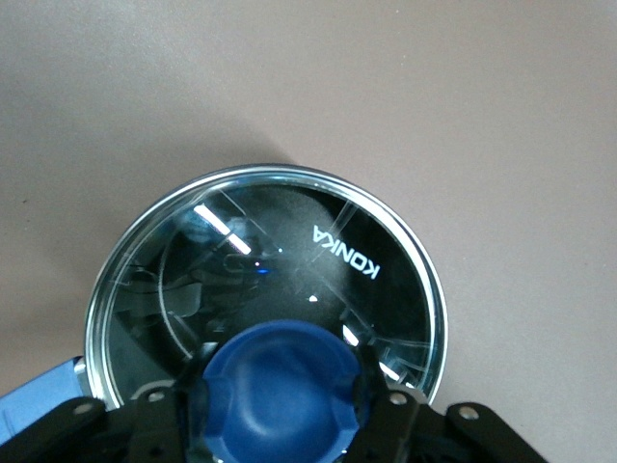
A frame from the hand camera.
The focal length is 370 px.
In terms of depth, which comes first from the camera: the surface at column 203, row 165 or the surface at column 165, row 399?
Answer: surface at column 165, row 399
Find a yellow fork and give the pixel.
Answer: not in view
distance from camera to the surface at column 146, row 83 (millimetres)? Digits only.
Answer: 231
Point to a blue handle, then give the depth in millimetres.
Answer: column 34, row 410, 171 mm
